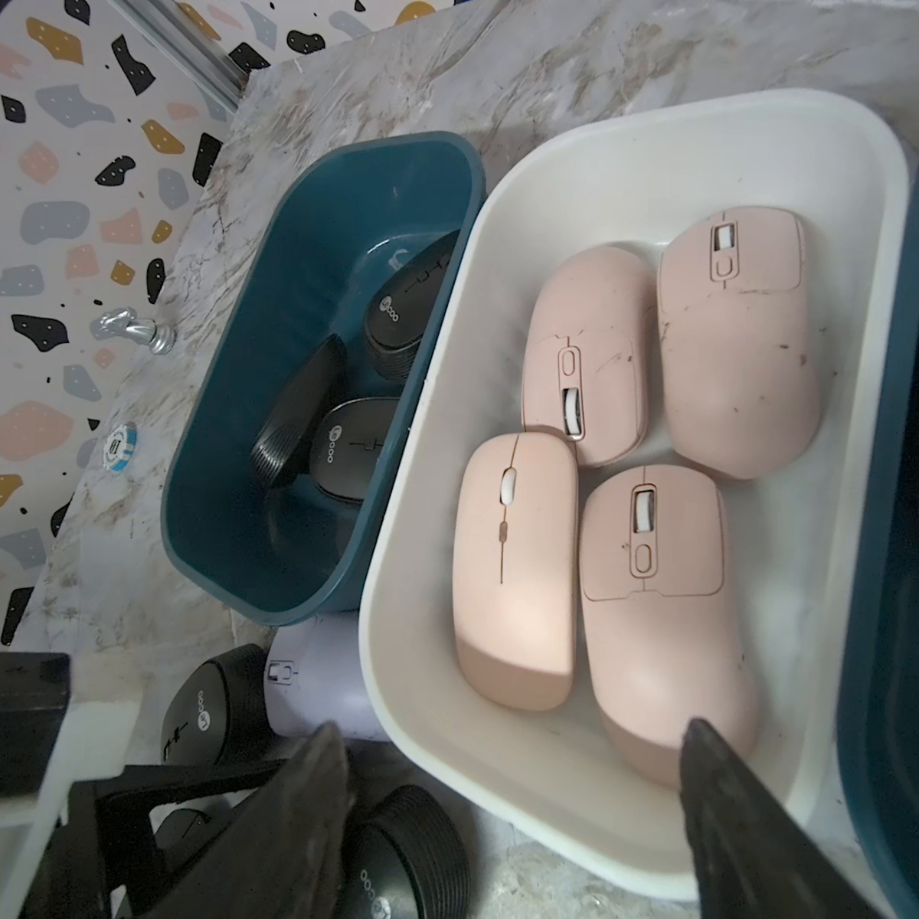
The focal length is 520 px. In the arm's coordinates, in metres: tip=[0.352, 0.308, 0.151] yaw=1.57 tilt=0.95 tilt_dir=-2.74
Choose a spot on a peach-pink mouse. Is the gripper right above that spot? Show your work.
Peach-pink mouse: at (665, 652)
Spot straight below the gripper: (655, 721)
Gap right in the picture ≈ 0.007 m
Gap up in the picture ≈ 0.020 m
Picture right, in the arm's axes = (cos(yaw), sin(yaw)) = (cos(1.57), sin(1.57)) = (0.001, 1.000)
Picture up, in the arm's axes = (-sin(yaw), cos(yaw)) = (-1.000, 0.001)
Move = gap right × picture right + gap up × picture up = 0.007 × (0.001, 1.000) + 0.020 × (-1.000, 0.001) = (-0.020, 0.007) m
Target = tip + move = (0.352, 0.308) + (-0.020, 0.007) = (0.332, 0.315) m
Distance to move = √((-0.020)² + 0.007²) = 0.021 m
Lined up (within 0.02 m)? 0.021 ≥ 0.02, so no
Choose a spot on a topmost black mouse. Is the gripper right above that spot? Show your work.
Topmost black mouse: at (400, 308)
Spot straight below the gripper: (655, 721)
Gap right in the picture ≈ -0.123 m
Gap up in the picture ≈ 0.194 m
Picture right, in the arm's axes = (cos(yaw), sin(yaw)) = (cos(1.57), sin(1.57)) = (0.001, 1.000)
Picture up, in the arm's axes = (-sin(yaw), cos(yaw)) = (-1.000, 0.001)
Move = gap right × picture right + gap up × picture up = -0.123 × (0.001, 1.000) + 0.194 × (-1.000, 0.001) = (-0.194, -0.123) m
Target = tip + move = (0.352, 0.308) + (-0.194, -0.123) = (0.158, 0.185) m
Distance to move = √((-0.194)² + (-0.123)²) = 0.230 m
Lined up (within 0.02 m)? 0.230 ≥ 0.02, so no
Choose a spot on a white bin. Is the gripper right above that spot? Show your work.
White bin: at (625, 180)
Spot straight below the gripper: (655, 721)
Gap right in the picture ≈ 0.011 m (as if seen from straight overhead; perspective puts the point's pixel left of the landing spot)
Gap up in the picture ≈ 0.208 m
Picture right, in the arm's axes = (cos(yaw), sin(yaw)) = (cos(1.57), sin(1.57)) = (0.001, 1.000)
Picture up, in the arm's axes = (-sin(yaw), cos(yaw)) = (-1.000, 0.001)
Move = gap right × picture right + gap up × picture up = 0.011 × (0.001, 1.000) + 0.208 × (-1.000, 0.001) = (-0.208, 0.011) m
Target = tip + move = (0.352, 0.308) + (-0.208, 0.011) = (0.144, 0.319) m
Distance to move = √((-0.208)² + 0.011²) = 0.208 m
Lined up (within 0.02 m)? 0.208 ≥ 0.02, so no
